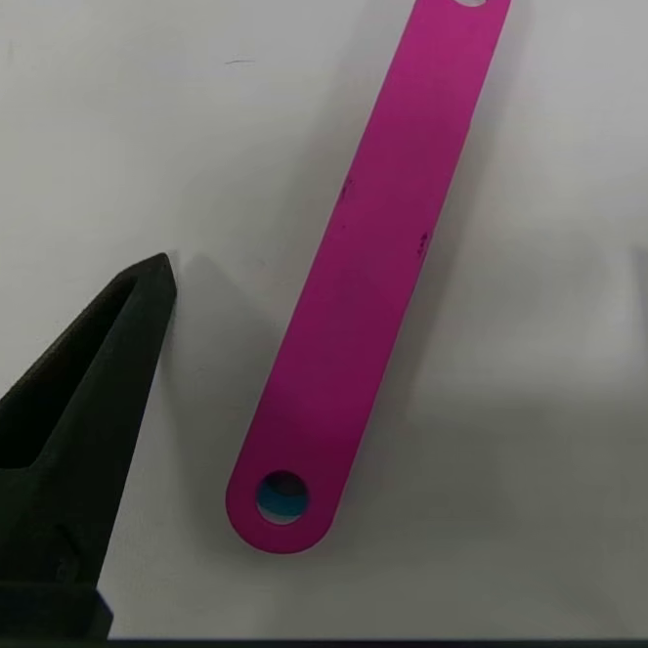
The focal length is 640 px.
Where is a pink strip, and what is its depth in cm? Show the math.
Position in the image: (314, 407)
Opposite edges: (323, 235), (419, 270)
Span in pixels = sqrt((419 - 323)**2 + (270 - 235)**2) = 102 px
Actual span ~ 2.0 cm
Depth = focal length * actual span / span in pixels = 640 * 2.0 / 102 = 12.5 cm
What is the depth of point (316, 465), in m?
0.116
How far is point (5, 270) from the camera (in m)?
0.133
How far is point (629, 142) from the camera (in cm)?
15.2
